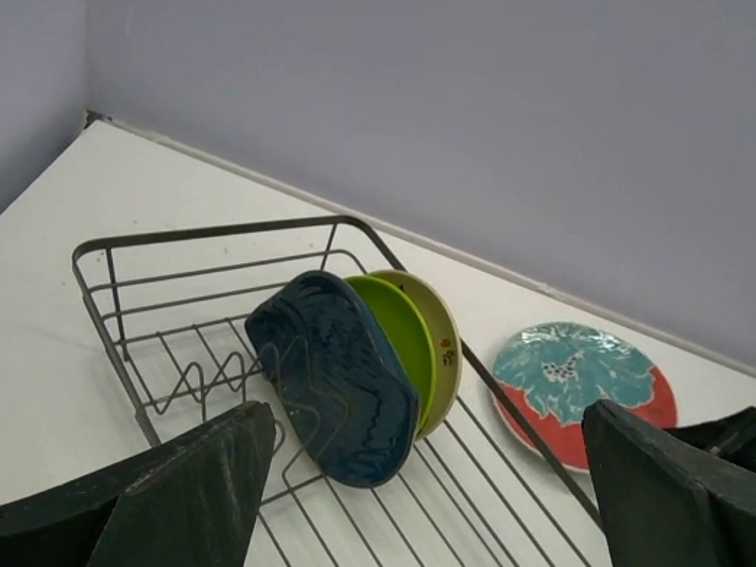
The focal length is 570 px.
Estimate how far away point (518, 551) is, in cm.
50.1
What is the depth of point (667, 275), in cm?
81.7
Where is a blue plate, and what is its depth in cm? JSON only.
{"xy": [328, 359], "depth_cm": 41.2}
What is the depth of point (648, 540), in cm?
10.5
